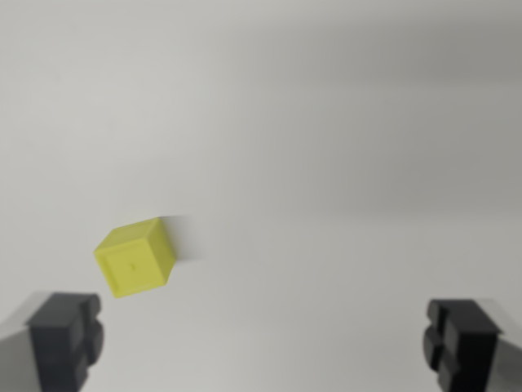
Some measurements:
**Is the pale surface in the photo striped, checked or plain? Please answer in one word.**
Plain

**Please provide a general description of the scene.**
A yellow cube-shaped object rests on a pale grey surface, towards the left of the view. Dark gripper fingers are visible at the lower corners, and soft shadows fall across the surface.

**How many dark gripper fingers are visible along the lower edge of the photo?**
Two fingers

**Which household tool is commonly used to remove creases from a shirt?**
A clothes iron

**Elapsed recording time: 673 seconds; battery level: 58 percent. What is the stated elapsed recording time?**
The elapsed recording time is 673 seconds.

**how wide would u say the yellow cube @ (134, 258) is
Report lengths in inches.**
My estimate is 2.9in.

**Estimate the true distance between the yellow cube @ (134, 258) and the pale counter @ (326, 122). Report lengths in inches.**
Looks like 9.1in.

